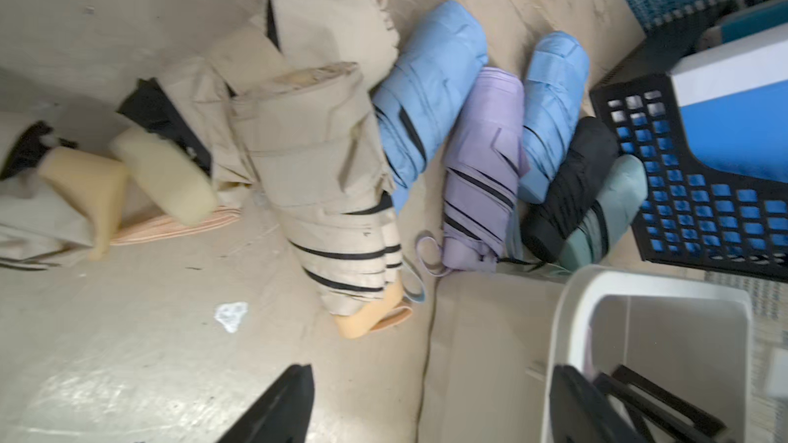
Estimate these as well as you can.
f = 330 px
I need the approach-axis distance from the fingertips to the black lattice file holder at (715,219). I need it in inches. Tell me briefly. About 10.7 inches.
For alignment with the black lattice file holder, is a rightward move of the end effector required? yes
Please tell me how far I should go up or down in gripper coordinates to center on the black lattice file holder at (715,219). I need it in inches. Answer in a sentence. The gripper should go 4.4 inches down.
